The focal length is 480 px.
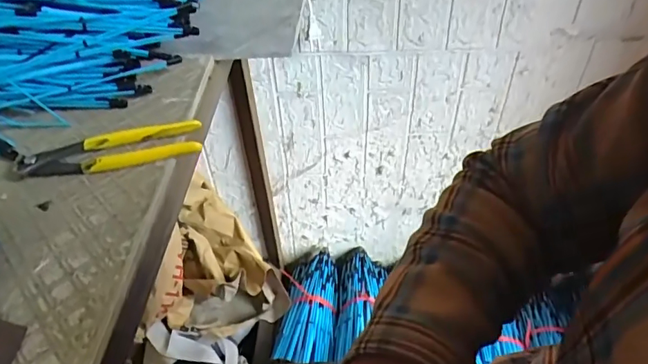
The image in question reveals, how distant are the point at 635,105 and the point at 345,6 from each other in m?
0.53

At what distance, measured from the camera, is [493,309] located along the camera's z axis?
28.8cm

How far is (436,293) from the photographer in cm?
27.0

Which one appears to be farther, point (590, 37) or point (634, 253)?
point (590, 37)

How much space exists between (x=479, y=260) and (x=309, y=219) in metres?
0.77

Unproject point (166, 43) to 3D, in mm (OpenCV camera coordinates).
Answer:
(-179, -156, 538)

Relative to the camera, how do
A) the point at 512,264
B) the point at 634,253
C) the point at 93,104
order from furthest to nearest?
the point at 93,104
the point at 512,264
the point at 634,253

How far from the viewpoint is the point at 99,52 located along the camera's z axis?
51.0cm

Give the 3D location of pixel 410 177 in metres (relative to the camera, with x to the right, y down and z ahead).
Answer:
(0.168, -0.010, 0.943)

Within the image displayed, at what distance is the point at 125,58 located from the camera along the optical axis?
515 millimetres

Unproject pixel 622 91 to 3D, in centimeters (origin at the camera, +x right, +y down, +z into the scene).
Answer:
(16.1, -4.9, 26.4)

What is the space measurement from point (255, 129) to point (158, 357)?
443mm

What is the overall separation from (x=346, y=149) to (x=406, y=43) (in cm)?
24.1

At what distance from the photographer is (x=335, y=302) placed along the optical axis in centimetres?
101.3

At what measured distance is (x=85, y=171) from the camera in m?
0.43

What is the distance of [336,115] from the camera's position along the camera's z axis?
854 millimetres

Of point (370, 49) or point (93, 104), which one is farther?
point (370, 49)

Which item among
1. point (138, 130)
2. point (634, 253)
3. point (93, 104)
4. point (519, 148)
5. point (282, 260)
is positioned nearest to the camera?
point (634, 253)

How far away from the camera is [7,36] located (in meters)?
0.49

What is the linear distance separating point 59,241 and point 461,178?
31.1 cm

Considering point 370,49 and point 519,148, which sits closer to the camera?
point 519,148

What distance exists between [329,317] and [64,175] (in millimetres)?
664

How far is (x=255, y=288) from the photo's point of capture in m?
0.89
